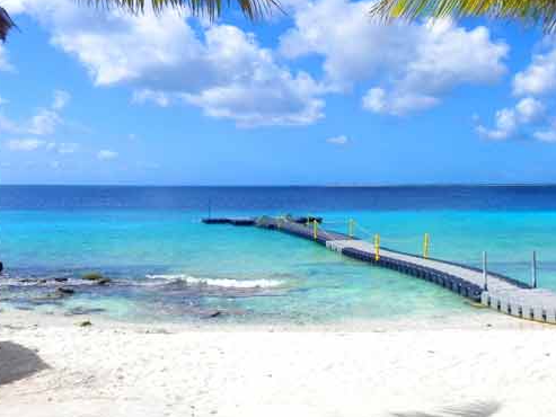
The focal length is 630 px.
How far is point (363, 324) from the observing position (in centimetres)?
1395

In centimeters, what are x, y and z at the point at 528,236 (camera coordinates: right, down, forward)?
(1486, 165, 3634)

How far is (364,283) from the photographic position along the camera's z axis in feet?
65.9

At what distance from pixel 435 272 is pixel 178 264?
11.0 metres

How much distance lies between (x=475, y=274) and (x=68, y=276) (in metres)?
13.8

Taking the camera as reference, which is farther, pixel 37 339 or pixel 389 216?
pixel 389 216

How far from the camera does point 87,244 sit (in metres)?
35.1

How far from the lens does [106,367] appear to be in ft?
27.9

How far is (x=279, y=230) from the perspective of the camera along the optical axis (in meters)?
40.9

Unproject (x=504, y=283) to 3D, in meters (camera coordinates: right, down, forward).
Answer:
(6.24, 2.07, 16.92)

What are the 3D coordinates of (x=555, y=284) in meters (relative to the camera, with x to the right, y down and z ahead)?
(8.71, 2.40, 19.21)

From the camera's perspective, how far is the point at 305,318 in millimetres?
14744

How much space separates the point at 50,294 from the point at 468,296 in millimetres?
11785

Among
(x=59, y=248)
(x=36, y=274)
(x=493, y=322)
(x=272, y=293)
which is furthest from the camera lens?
(x=59, y=248)

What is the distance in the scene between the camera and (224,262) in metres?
26.1

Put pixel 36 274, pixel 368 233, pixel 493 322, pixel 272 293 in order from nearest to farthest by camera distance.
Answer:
pixel 493 322, pixel 272 293, pixel 36 274, pixel 368 233

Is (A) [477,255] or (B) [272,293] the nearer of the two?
(B) [272,293]

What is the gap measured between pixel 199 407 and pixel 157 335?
426cm

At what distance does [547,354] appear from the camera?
849cm

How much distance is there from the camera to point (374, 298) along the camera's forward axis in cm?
1742

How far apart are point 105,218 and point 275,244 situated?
32460mm

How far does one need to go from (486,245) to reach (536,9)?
28.0 meters
